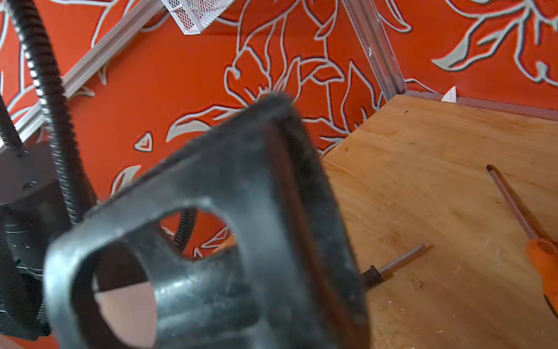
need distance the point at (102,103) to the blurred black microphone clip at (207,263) Roughly 68.6 cm.
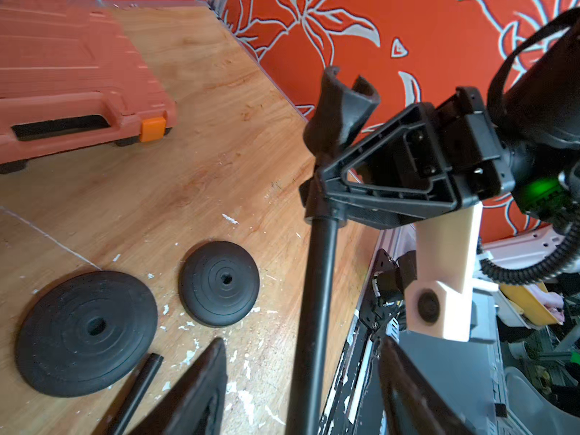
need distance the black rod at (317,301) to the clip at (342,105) Roughly 10.2 cm.
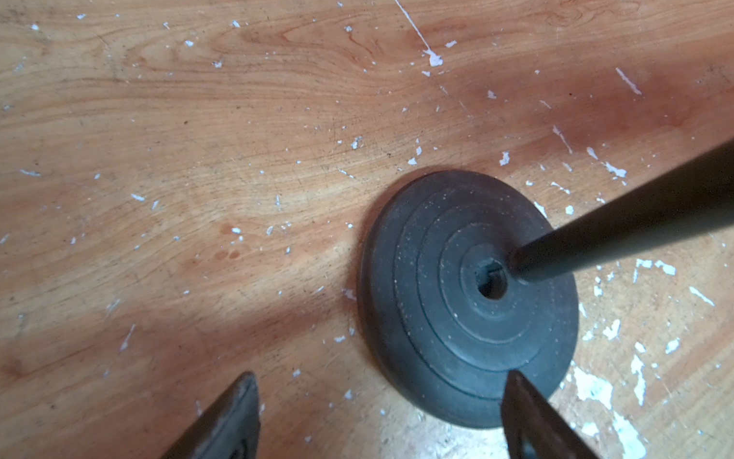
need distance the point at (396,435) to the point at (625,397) Roughly 12.5 cm.
